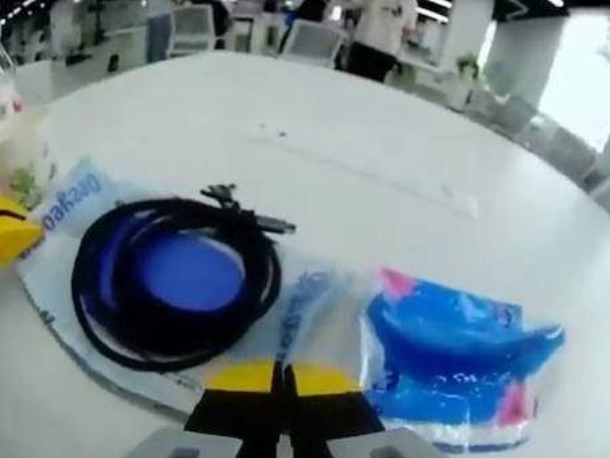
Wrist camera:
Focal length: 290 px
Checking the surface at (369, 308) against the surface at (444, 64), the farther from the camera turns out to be the surface at (444, 64).
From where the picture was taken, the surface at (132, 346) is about 4.2 in away.
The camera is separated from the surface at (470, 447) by 3.8 in.
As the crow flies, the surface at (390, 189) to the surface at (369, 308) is 7.0 in.
